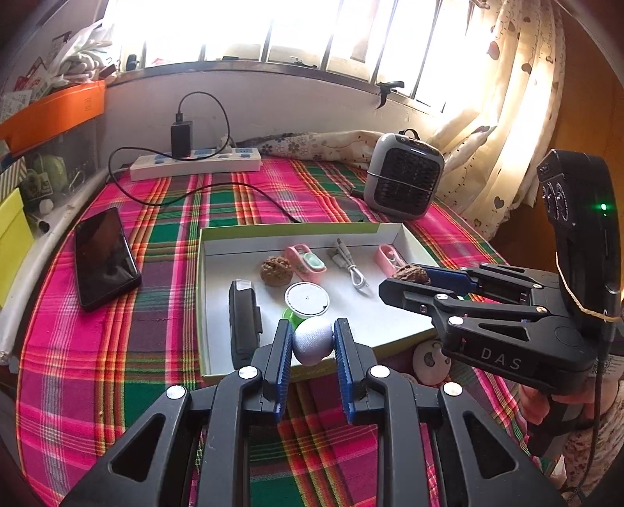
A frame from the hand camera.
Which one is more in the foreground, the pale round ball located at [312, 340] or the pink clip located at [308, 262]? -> the pale round ball
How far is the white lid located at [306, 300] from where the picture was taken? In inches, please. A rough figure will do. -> 7 inches
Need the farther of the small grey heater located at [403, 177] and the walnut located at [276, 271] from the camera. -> the small grey heater
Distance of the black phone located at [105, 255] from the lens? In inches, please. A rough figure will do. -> 7 inches
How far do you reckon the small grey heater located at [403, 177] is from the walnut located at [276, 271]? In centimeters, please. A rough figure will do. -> 25 centimeters
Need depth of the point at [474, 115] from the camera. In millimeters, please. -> 448 millimeters
